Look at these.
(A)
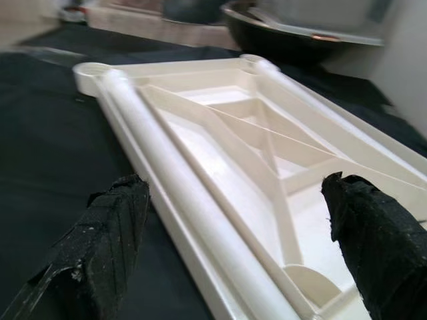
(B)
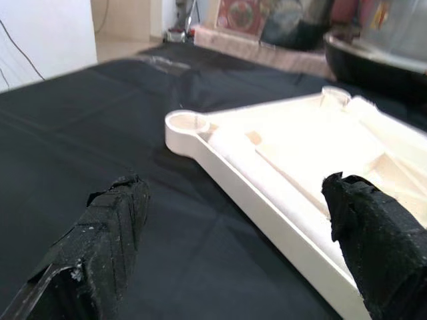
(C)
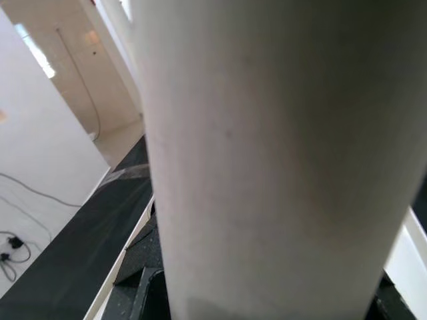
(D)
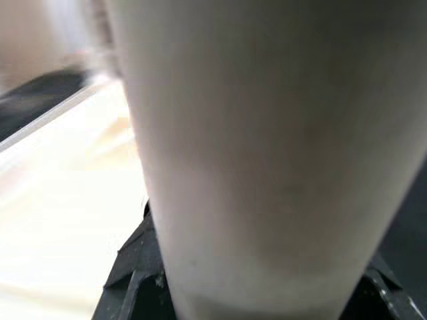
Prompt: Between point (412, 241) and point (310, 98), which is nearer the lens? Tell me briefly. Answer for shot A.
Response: Point (412, 241).

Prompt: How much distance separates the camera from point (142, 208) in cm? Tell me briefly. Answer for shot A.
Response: That's 9.7 cm.

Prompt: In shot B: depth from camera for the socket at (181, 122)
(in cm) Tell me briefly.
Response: 35.3 cm, roughly.

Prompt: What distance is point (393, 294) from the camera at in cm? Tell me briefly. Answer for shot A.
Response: Somewhere near 6.6 cm.

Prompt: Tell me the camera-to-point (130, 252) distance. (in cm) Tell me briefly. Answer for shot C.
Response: It's 7.5 cm away.

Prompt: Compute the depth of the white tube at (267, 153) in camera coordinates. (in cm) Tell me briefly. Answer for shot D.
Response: Looks like 4.6 cm.

